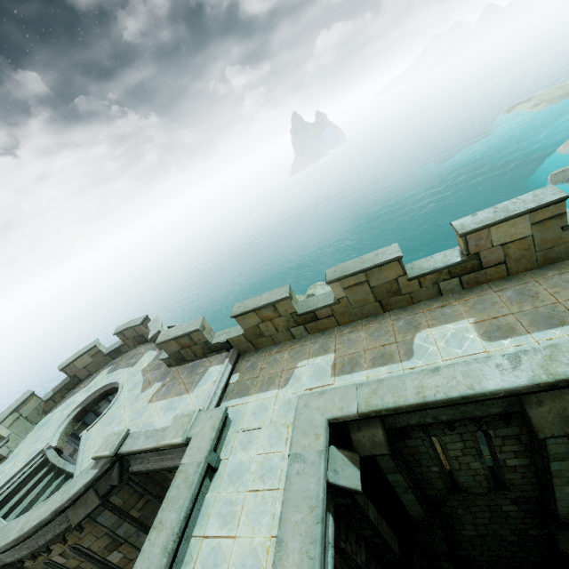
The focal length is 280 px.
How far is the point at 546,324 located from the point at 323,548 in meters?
6.37

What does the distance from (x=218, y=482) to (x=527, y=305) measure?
28.6 feet

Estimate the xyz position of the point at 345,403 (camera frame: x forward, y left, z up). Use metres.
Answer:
(6.40, -1.37, -2.67)

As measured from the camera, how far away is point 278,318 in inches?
396

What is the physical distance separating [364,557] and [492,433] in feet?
13.3

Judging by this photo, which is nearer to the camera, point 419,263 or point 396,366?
point 396,366

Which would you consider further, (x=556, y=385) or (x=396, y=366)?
(x=396, y=366)

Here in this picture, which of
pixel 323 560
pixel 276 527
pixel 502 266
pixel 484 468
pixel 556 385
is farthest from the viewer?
pixel 502 266

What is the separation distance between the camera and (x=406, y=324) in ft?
27.2

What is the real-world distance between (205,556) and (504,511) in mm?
7716

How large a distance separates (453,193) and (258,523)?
7650cm

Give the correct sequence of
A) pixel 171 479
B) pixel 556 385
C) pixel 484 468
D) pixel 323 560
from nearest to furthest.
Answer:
pixel 323 560, pixel 556 385, pixel 484 468, pixel 171 479

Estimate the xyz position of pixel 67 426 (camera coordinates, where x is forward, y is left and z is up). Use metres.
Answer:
(13.52, 10.33, -6.74)

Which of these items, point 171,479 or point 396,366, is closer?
point 396,366

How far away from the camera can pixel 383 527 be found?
22.7ft

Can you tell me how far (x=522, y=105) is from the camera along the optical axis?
72562mm

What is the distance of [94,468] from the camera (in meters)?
9.16

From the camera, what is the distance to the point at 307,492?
5.22 m

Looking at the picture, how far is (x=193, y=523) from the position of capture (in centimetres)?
638

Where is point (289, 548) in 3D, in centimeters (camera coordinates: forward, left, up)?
(466, -8, -431)

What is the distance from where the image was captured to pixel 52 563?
375 inches

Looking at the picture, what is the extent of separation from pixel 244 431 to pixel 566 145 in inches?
2476

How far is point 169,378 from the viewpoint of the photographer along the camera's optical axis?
11.9 metres
